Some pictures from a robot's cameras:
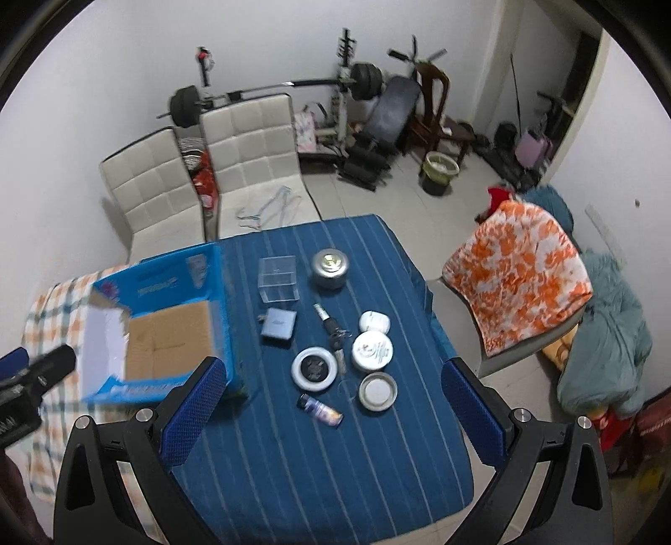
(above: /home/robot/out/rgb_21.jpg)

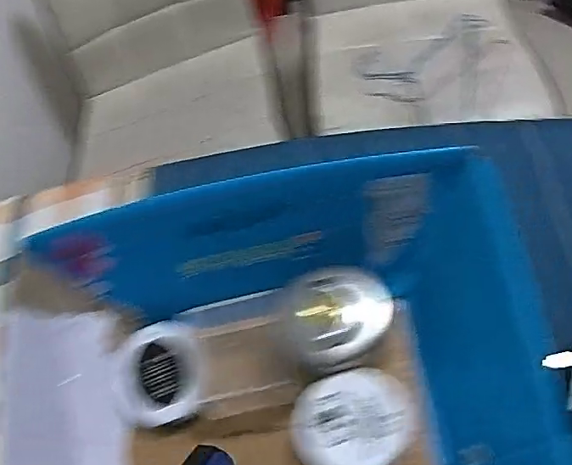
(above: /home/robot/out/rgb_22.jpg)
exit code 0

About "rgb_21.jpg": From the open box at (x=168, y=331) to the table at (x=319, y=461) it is 0.393 m.
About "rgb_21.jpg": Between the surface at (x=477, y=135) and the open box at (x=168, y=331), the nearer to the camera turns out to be the open box at (x=168, y=331).
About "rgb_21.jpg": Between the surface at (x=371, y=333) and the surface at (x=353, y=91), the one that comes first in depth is the surface at (x=371, y=333).
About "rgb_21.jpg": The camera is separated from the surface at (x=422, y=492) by 0.322 m.
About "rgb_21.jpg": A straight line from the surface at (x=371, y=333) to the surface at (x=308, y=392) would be 0.152 m long.
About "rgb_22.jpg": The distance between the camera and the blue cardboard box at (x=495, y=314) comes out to 0.274 m.
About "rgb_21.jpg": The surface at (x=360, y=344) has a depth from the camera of 0.432 m.
